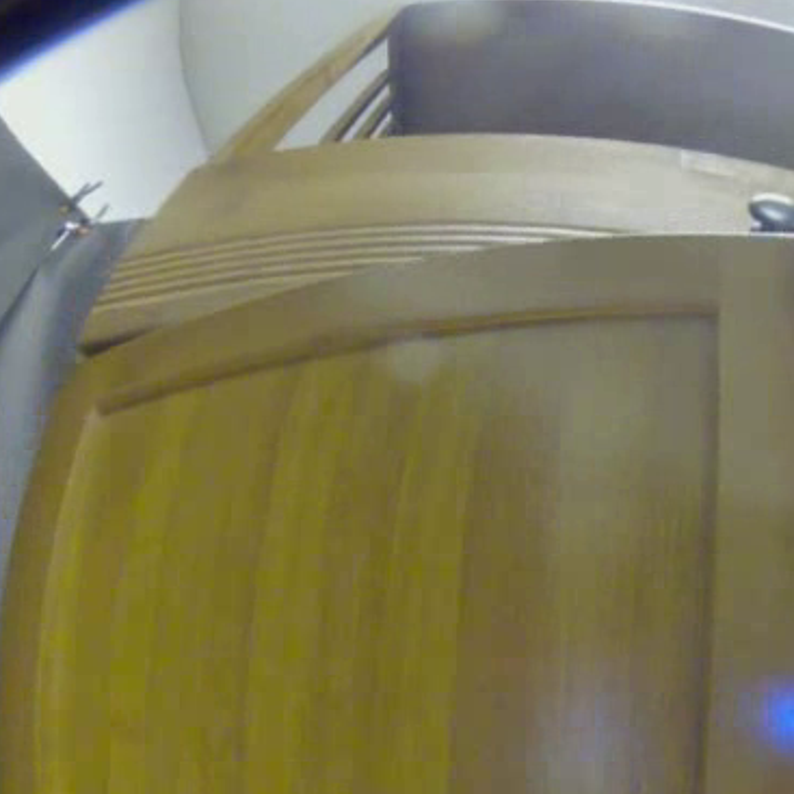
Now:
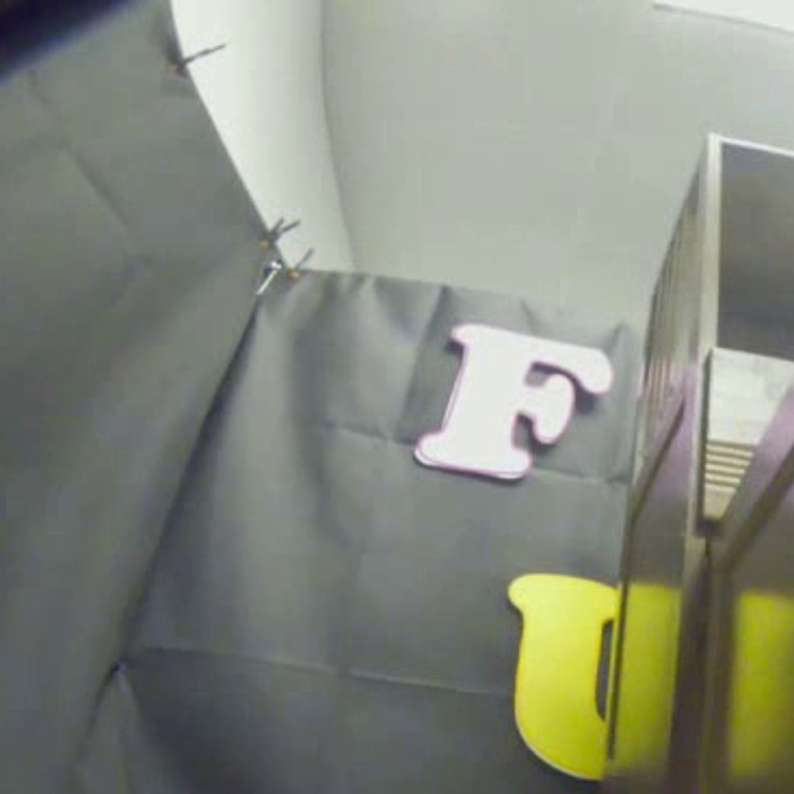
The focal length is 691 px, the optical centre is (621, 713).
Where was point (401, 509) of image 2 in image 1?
hidden
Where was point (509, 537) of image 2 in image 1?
hidden
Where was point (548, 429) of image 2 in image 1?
hidden
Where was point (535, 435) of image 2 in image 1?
hidden
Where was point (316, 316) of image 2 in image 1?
[92, 264]
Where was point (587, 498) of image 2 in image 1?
hidden
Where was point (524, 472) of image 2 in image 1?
hidden
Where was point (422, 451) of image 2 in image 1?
hidden
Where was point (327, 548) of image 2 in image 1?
hidden
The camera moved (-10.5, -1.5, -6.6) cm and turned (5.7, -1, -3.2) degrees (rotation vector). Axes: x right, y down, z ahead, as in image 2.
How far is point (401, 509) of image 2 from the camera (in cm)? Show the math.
Match in image 1: hidden, so can't triangulate
Depth by eye: about 34.5 cm
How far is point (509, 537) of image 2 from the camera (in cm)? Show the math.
Match in image 1: hidden, so can't triangulate
Depth by eye: about 35.9 cm
